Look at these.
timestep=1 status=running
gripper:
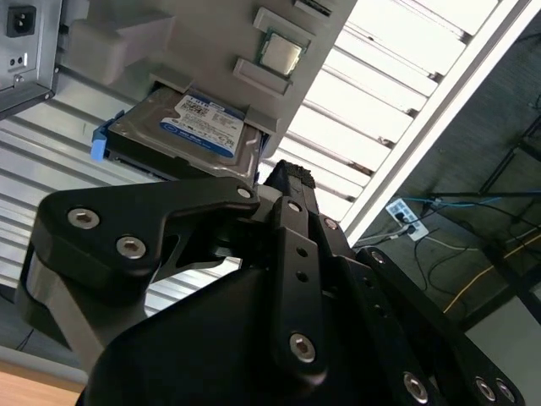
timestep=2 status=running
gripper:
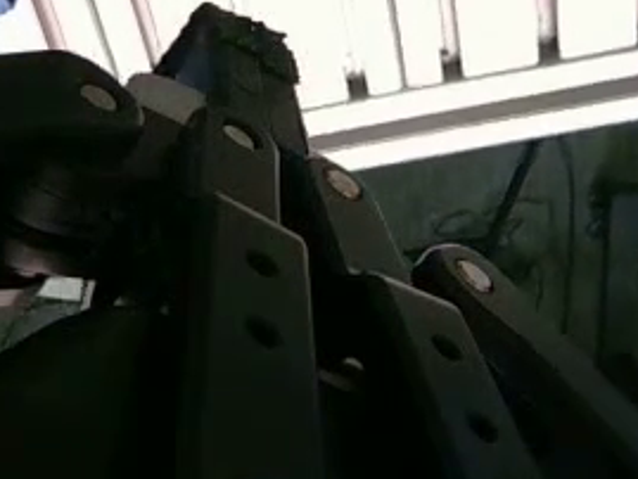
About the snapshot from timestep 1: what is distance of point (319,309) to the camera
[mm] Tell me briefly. Depth: 75 mm.
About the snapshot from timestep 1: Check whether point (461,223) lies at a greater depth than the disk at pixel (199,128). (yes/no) yes
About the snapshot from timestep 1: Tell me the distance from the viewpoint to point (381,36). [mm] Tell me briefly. 317 mm.
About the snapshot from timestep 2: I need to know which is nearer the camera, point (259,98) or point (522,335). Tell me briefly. Point (522,335) is nearer.
